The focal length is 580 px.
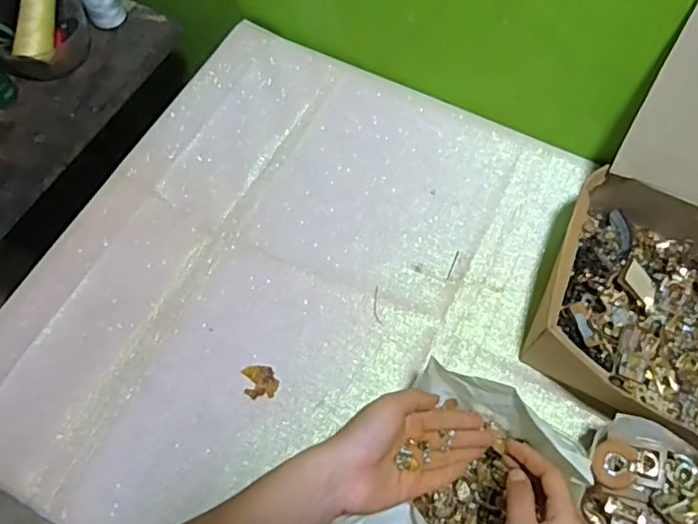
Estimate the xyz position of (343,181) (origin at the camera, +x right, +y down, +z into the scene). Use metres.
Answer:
(-0.006, -0.096, 0.687)

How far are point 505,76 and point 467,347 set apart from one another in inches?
12.06

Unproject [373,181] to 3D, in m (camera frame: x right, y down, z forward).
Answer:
(0.031, -0.096, 0.687)

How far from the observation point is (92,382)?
23.89 inches

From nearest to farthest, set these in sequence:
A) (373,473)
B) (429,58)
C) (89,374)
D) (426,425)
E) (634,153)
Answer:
(373,473), (426,425), (634,153), (89,374), (429,58)

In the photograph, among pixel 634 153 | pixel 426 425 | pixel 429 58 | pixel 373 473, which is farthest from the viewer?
pixel 429 58

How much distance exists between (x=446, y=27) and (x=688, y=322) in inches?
15.76

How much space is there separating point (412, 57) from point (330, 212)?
8.51 inches

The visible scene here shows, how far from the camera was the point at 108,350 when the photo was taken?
621 mm

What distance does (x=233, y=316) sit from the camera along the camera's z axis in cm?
63.2

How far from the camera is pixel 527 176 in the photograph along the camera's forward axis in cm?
67.7

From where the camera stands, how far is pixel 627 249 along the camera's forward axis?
1.966 feet

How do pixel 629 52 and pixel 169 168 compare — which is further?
pixel 169 168

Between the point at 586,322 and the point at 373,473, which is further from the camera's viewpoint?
the point at 586,322

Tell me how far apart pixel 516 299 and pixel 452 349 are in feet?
0.30

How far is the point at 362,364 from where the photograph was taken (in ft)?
1.99

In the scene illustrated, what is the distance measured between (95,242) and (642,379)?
582 millimetres

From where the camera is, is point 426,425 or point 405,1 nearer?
point 426,425

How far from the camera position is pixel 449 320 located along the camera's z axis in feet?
2.02

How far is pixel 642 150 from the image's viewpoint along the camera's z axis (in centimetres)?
53.0

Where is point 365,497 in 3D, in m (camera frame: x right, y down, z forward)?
(0.013, 0.164, 0.410)

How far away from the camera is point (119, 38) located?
2.602ft

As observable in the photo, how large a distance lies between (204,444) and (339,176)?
0.33 m
